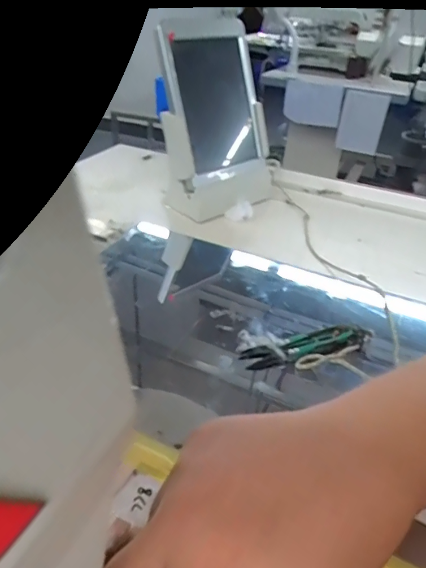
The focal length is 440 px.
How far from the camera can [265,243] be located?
61.2 cm

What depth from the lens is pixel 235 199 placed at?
2.026 ft

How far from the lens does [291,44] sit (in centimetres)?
238.6

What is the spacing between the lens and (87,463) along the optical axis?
0.09 m

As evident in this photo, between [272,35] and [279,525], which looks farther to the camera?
[272,35]

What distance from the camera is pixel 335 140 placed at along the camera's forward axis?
249.3 centimetres

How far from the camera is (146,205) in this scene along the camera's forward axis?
65.2cm

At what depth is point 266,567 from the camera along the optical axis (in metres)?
0.16

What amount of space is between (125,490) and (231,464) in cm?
12.4

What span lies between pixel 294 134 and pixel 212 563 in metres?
2.79

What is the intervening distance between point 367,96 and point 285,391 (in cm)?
222.9

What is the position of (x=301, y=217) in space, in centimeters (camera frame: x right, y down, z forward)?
(13.1, -9.9, 64.9)

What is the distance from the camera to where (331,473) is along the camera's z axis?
0.18 metres

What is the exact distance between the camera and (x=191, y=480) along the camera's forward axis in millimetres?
183

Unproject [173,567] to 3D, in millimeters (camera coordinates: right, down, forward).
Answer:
(-15, 106, 163)

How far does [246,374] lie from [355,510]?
19.6 centimetres

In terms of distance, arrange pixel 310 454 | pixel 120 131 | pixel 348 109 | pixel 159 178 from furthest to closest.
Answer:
1. pixel 120 131
2. pixel 348 109
3. pixel 159 178
4. pixel 310 454

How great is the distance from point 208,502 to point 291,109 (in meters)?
2.60

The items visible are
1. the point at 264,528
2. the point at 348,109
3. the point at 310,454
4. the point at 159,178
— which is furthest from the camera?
the point at 348,109

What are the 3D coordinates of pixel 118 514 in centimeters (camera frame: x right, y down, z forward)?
(-5.7, 14.0, 26.5)

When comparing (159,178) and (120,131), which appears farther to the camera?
(120,131)

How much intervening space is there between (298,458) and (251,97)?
57.2 cm

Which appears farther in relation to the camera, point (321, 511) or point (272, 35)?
point (272, 35)
